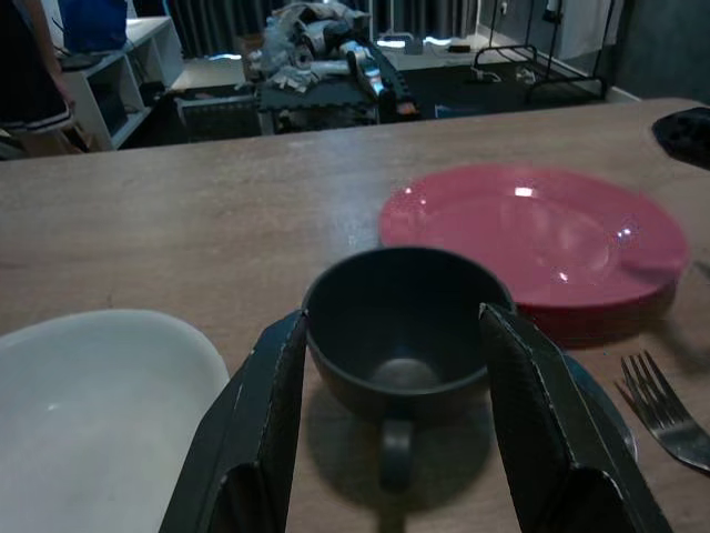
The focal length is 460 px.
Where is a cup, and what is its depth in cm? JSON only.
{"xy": [393, 338], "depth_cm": 23.8}
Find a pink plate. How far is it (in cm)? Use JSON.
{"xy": [578, 221], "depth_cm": 34.5}
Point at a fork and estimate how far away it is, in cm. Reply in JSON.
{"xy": [655, 402], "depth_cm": 21.4}
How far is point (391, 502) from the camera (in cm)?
18.4
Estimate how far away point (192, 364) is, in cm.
22.0
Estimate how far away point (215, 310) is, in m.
0.289
